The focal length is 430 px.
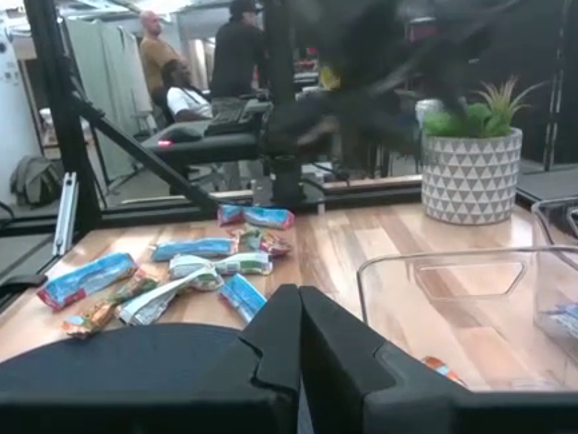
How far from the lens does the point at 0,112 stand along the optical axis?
11.376ft

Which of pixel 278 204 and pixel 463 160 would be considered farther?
pixel 278 204

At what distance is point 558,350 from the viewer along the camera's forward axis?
0.371 metres

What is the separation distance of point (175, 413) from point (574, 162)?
4.528m

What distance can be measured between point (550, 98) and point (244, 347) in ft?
14.363

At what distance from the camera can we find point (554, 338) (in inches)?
15.00

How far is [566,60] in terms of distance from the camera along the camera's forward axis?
3652 mm

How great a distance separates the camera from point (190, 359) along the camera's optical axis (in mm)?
380

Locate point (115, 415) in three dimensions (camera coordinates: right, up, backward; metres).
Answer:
(-0.013, -0.015, -0.032)

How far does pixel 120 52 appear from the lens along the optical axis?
183.54 inches

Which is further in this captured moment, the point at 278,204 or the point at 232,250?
the point at 278,204

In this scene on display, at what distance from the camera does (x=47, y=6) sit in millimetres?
629

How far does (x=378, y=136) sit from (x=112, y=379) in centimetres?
29.9

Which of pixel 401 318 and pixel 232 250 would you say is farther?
pixel 232 250

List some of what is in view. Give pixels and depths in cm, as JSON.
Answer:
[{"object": "table", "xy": [325, 267], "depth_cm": 54.6}]

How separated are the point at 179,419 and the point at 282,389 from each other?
0.088 feet

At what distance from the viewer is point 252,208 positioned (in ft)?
2.337

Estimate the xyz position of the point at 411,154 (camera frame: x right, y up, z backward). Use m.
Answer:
(0.093, 0.048, -0.340)
